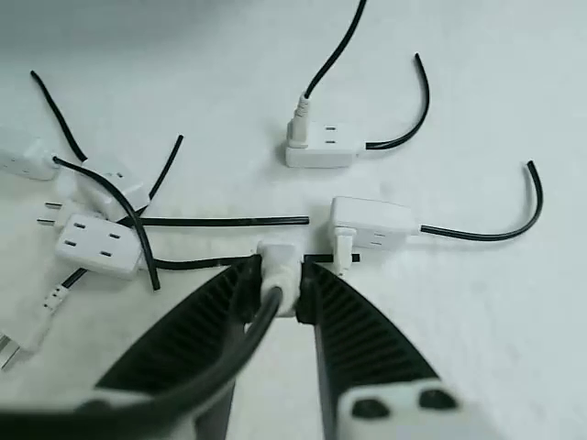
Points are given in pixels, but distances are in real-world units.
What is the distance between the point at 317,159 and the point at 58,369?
0.20m

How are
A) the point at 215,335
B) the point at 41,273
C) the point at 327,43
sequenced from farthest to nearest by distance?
1. the point at 327,43
2. the point at 41,273
3. the point at 215,335

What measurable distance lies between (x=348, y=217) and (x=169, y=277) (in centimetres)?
12.1

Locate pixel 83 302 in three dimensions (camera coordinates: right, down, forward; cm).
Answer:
(-13.6, 5.1, 25.9)

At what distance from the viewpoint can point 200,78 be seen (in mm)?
356

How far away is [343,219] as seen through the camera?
0.836 feet

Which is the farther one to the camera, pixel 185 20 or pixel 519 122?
pixel 185 20

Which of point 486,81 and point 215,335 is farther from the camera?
point 486,81

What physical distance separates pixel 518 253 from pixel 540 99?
145 millimetres

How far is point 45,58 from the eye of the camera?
0.38 metres

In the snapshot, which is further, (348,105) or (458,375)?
(348,105)

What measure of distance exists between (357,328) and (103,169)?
25.2cm

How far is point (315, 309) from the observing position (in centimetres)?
11.5

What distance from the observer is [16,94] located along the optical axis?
354 millimetres

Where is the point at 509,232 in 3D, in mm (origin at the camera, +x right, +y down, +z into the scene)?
(135, 8, 270)

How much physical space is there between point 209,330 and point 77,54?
1.226 feet

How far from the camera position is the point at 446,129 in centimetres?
32.0

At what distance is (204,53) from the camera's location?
1.222 ft

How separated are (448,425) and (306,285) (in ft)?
0.20

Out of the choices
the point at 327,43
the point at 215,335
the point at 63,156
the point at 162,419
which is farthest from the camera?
the point at 327,43

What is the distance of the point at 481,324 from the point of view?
0.24 metres

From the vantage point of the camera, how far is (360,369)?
0.09 metres

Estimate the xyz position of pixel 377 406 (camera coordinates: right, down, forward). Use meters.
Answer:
(0.014, 0.034, 0.075)
